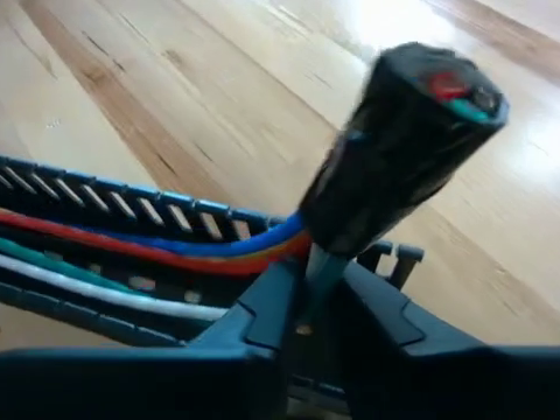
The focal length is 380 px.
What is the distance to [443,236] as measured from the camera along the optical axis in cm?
15.3

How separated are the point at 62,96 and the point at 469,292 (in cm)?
25.0

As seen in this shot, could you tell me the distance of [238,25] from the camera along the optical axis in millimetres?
249

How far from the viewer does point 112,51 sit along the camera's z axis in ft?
0.820

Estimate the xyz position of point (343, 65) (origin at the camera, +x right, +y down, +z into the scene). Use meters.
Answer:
(0.037, -0.085, 0.220)

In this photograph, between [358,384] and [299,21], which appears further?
[299,21]

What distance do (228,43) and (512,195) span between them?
0.186 metres

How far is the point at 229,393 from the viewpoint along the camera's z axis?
34mm

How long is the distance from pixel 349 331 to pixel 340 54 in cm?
18.7

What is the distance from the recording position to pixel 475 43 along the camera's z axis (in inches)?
7.82

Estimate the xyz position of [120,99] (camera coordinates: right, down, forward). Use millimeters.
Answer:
(-96, -67, 228)

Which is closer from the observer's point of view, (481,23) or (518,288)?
(518,288)

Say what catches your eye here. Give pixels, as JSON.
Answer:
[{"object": "tray", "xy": [89, 204]}, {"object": "cables", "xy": [147, 252]}]

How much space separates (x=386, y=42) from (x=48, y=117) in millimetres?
208

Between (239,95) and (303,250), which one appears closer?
(303,250)

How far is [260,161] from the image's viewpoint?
0.639 ft

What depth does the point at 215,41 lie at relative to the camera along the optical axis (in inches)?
9.60

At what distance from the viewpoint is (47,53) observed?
25.6 cm
